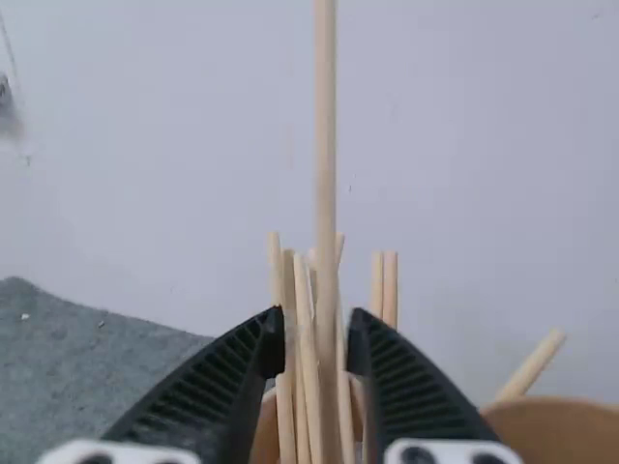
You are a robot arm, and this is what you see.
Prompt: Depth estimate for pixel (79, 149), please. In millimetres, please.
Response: 447

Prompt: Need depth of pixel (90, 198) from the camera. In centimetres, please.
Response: 46.8

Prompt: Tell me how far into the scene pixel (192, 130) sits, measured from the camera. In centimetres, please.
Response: 38.5

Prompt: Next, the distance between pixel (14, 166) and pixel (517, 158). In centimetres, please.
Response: 51.3

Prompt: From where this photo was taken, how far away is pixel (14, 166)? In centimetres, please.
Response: 49.8

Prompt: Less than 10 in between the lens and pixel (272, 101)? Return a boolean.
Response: False

